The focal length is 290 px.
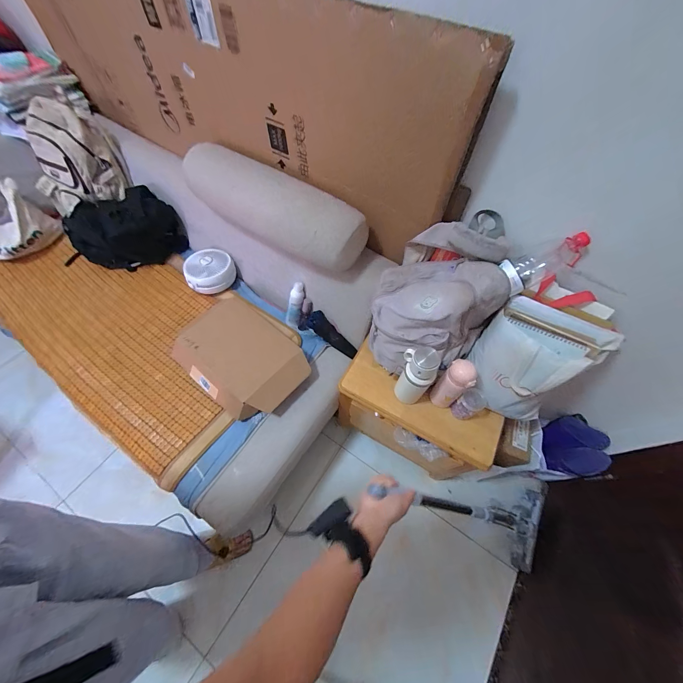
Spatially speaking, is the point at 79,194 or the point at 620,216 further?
the point at 79,194

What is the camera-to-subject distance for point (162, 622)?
74.1cm

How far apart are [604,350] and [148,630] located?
4.068 feet

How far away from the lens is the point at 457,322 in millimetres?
704

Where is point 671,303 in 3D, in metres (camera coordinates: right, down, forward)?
(0.912, -0.104, 0.795)

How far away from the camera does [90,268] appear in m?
1.34

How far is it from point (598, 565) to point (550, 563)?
163 millimetres

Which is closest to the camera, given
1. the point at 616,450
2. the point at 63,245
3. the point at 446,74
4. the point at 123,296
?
the point at 446,74

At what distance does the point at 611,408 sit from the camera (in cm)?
95.0

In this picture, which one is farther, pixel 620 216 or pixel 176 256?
pixel 176 256

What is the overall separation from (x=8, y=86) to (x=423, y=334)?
2.03 metres

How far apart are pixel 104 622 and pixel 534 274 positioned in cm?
113.5

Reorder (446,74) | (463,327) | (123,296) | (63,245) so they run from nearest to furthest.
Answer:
(446,74) < (463,327) < (123,296) < (63,245)

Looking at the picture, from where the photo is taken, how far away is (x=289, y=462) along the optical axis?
0.94 m

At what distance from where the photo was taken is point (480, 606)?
1042 mm

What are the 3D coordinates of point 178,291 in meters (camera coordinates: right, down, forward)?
(-0.696, -0.213, 1.226)

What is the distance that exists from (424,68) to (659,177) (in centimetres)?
61.2

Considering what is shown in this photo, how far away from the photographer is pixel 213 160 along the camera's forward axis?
38.93 inches

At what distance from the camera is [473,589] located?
3.526 ft

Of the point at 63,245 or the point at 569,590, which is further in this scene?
the point at 63,245

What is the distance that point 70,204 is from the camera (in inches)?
52.61

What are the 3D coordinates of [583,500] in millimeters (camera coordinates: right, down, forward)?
(903, 595, 1074)

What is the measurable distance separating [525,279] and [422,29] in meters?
0.54
